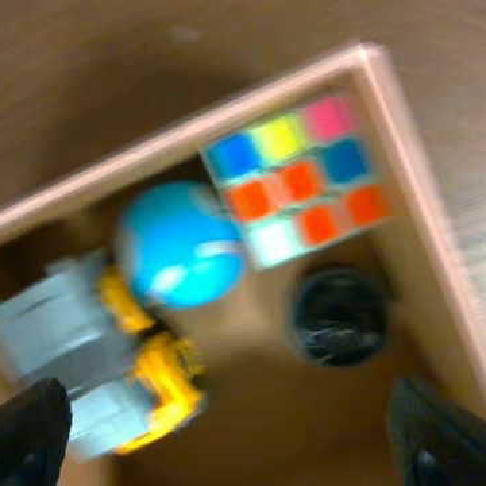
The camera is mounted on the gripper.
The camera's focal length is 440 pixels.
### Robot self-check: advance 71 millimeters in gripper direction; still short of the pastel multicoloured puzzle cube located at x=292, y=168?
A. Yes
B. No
A

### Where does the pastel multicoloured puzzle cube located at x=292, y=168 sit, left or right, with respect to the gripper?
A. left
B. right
B

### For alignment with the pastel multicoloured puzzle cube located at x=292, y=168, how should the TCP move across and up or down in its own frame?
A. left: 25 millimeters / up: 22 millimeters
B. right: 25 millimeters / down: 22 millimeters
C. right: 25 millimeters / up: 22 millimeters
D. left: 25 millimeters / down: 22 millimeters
C

